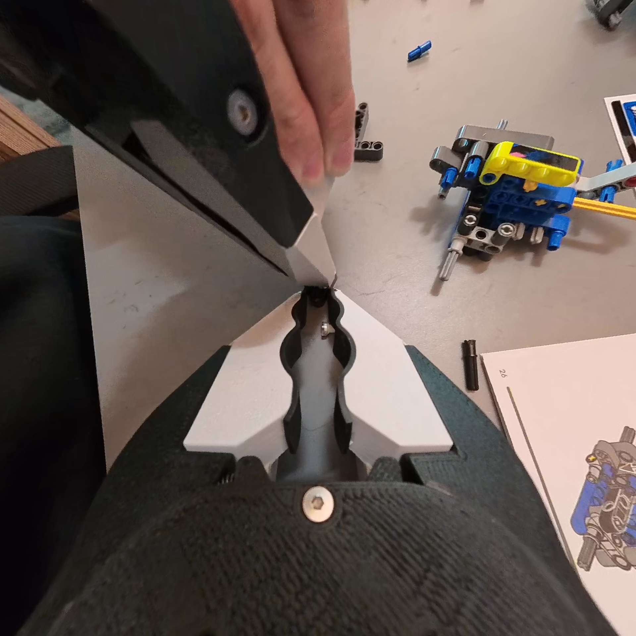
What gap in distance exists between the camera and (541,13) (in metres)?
0.18

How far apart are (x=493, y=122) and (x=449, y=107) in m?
0.03

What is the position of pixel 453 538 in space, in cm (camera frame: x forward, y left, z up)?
(4.5, -2.3, -3.8)

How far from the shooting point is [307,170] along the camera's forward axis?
82 mm

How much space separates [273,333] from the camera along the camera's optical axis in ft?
0.33

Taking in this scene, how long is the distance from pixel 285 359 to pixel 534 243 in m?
0.13

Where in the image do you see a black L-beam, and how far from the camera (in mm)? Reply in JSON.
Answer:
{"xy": [366, 144], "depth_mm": 172}

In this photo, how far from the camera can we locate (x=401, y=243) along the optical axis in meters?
0.16

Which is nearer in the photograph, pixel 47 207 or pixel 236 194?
pixel 236 194

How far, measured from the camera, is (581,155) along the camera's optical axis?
0.15 m

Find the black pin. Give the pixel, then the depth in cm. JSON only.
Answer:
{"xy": [470, 364], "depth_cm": 12.8}

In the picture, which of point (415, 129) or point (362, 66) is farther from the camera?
point (362, 66)

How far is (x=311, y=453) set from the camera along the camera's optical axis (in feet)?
0.44

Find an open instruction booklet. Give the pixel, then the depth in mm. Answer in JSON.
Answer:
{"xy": [567, 430], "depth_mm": 114}

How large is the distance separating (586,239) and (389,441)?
0.16 m

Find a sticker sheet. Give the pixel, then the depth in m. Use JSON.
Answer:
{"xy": [623, 120], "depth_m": 0.150}

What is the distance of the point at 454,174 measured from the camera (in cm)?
12.8

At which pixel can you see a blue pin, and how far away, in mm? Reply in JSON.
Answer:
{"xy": [419, 51], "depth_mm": 187}

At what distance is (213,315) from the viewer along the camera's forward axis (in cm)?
16.7

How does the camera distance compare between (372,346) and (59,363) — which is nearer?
(372,346)

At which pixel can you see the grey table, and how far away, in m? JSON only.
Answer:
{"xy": [396, 261], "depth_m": 0.154}

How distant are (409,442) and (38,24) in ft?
0.33

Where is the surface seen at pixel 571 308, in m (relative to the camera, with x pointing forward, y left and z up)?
(0.130, -0.123, 0.005)
